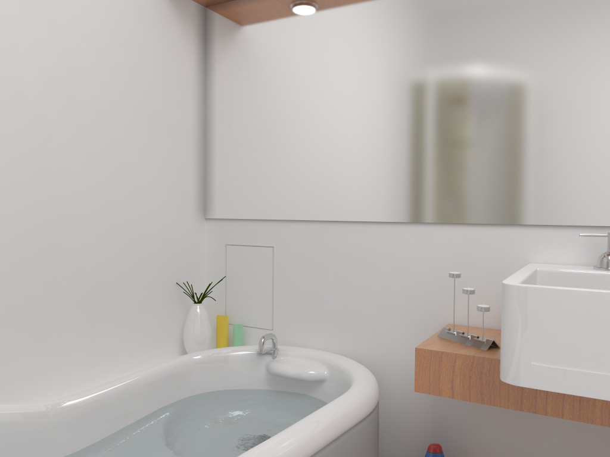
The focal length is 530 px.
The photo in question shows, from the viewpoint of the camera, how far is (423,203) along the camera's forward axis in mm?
1773

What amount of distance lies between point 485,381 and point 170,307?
4.03 ft

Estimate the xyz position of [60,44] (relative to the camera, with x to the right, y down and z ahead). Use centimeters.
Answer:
(-75, -57, 163)

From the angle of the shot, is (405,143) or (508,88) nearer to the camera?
(508,88)

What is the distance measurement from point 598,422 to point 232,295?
54.7 inches

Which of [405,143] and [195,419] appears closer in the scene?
[195,419]

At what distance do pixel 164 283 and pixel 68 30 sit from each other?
0.94 meters

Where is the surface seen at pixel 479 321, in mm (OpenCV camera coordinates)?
(561, 298, 1702)

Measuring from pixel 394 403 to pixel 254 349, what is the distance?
1.77 feet

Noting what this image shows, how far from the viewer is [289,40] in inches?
79.4

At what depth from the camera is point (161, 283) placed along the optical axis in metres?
2.03

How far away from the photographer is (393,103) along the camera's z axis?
182cm

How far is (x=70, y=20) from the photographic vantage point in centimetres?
166

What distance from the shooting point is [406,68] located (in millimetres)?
1791

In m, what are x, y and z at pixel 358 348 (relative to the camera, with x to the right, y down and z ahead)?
(0.19, 0.44, 1.92)

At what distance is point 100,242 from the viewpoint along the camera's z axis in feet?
5.83

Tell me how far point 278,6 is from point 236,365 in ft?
4.49

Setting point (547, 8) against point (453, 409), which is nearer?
point (547, 8)

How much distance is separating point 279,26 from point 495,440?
1.66 meters

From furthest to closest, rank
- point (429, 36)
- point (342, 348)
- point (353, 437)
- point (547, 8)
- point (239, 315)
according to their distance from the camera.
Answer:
1. point (239, 315)
2. point (342, 348)
3. point (429, 36)
4. point (547, 8)
5. point (353, 437)

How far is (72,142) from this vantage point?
168cm

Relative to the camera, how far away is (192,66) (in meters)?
2.15

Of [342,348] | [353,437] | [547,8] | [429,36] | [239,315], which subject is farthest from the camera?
[239,315]
